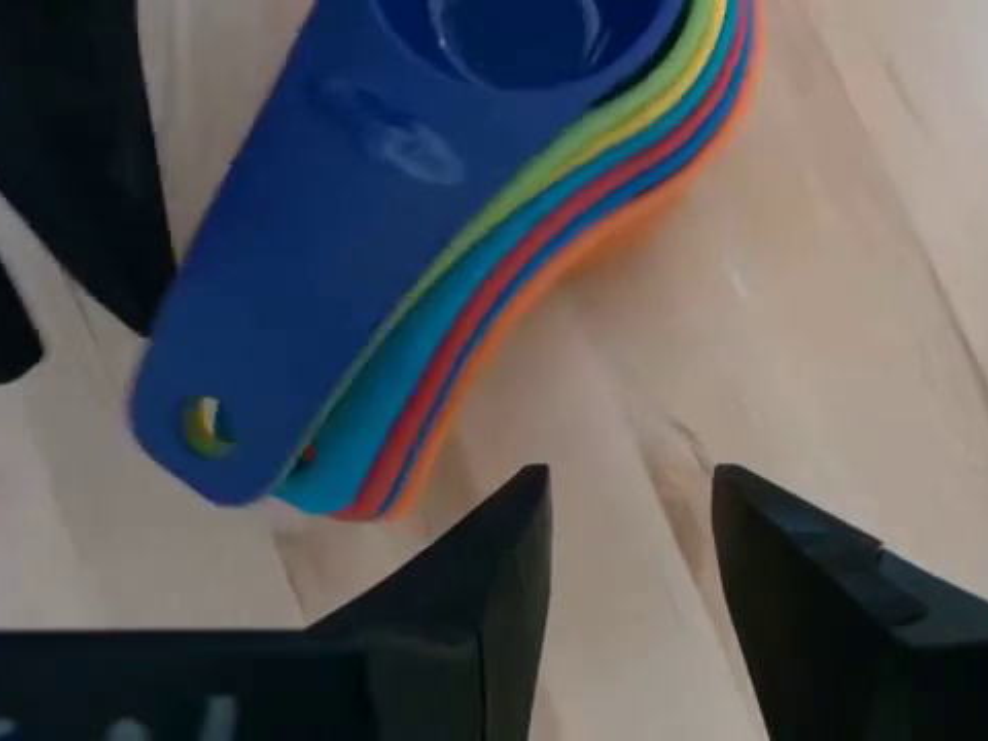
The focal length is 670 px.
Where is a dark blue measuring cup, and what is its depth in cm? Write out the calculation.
Pixel: (433, 89)
Opposite edges: (270, 96), (441, 250)
Size in pixels = √((441 - 270)² + (250 - 96)²) = 230 px
Actual size ≈ 3.7 cm
Depth = focal length × actual size / size in pixels = 670 × 3.7 / 230 = 10.8 cm
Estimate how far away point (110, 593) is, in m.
0.162
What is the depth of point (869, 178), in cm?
18.4
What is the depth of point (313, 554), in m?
0.165
